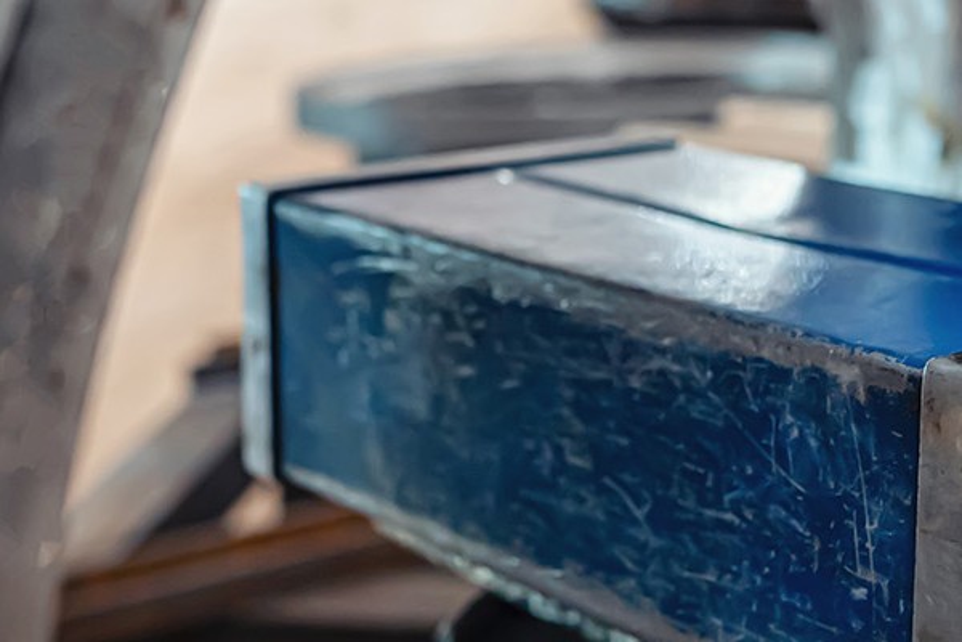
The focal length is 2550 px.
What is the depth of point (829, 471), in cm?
73.1
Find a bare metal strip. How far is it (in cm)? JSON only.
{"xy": [257, 334], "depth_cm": 88.2}
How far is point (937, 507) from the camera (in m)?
0.71
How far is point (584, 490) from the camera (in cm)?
78.9
